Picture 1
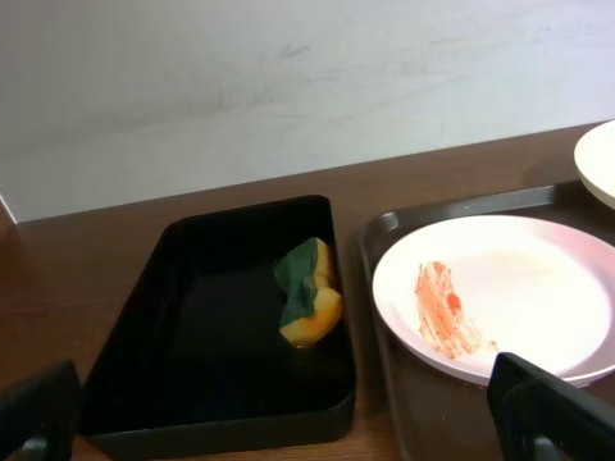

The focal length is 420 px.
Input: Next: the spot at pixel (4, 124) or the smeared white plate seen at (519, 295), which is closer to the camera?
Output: Checking the spot at pixel (4, 124) against the smeared white plate seen at (519, 295), the one with less depth is the smeared white plate seen at (519, 295).
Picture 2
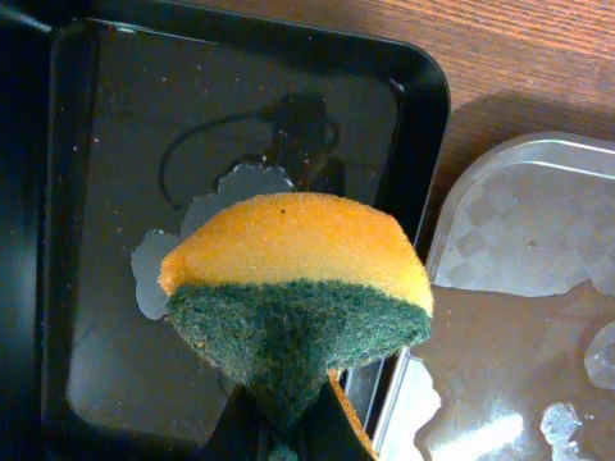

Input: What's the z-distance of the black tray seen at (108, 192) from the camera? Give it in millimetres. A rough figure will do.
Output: The depth of the black tray seen at (108, 192) is 209 millimeters.
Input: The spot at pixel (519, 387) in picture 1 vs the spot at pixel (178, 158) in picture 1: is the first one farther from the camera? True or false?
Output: false
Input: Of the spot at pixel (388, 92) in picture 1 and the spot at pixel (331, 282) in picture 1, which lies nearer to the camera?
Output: Between the spot at pixel (388, 92) in picture 1 and the spot at pixel (331, 282) in picture 1, the one more in the foreground is the spot at pixel (331, 282) in picture 1.
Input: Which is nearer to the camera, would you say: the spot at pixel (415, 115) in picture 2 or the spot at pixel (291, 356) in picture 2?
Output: Of the spot at pixel (415, 115) in picture 2 and the spot at pixel (291, 356) in picture 2, the camera is closer to the spot at pixel (291, 356) in picture 2.
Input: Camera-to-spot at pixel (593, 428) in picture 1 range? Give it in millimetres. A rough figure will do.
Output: The spot at pixel (593, 428) in picture 1 has a depth from the camera of 66 millimeters.
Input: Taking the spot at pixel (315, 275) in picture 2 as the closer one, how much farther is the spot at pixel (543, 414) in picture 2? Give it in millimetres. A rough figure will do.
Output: The camera's distance to the spot at pixel (543, 414) in picture 2 is greater than its distance to the spot at pixel (315, 275) in picture 2 by 182 millimeters.
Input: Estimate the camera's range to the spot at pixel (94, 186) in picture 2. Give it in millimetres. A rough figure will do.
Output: The z-distance from the camera to the spot at pixel (94, 186) in picture 2 is 208 millimeters.
